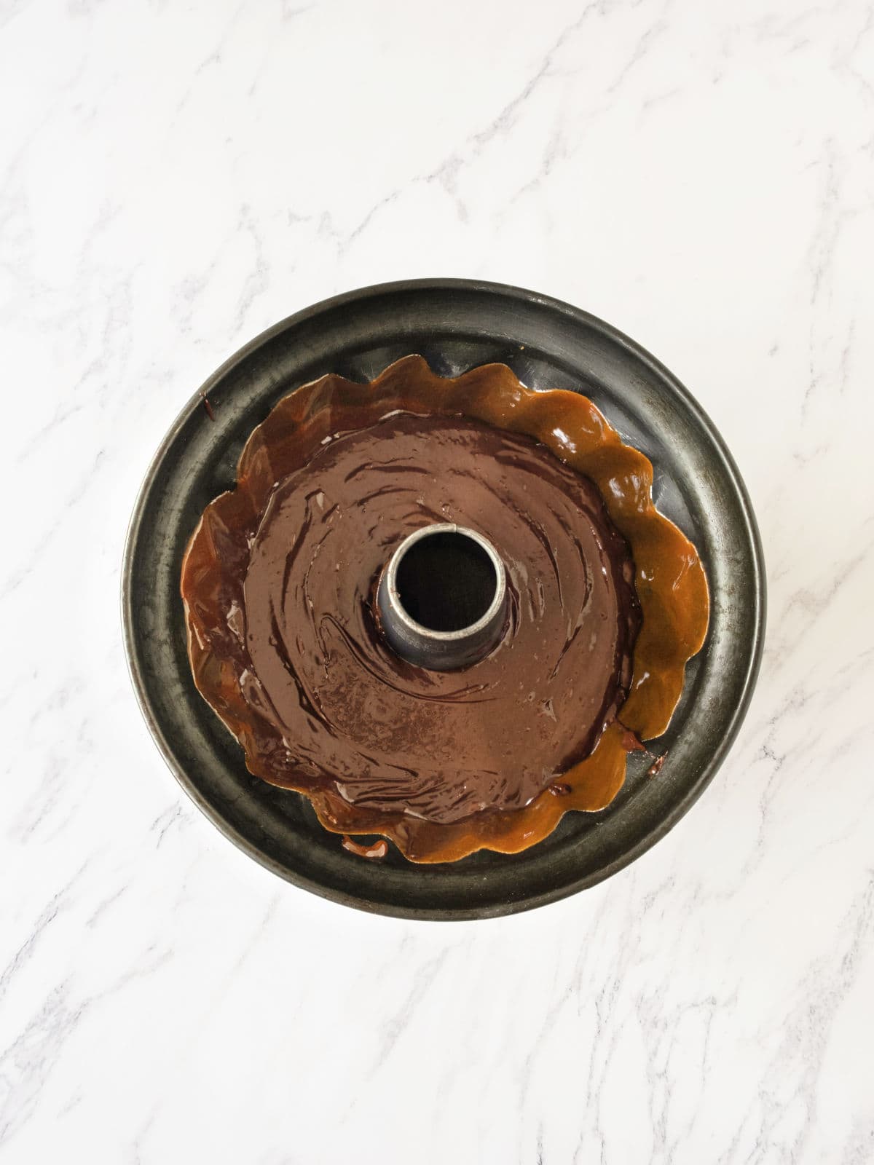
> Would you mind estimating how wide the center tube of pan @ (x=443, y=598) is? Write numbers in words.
Five centimetres
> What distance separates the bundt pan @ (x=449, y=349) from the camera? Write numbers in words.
Forty-five centimetres
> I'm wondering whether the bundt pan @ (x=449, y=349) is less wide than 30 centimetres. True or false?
True
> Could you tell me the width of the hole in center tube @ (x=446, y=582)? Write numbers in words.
Four centimetres
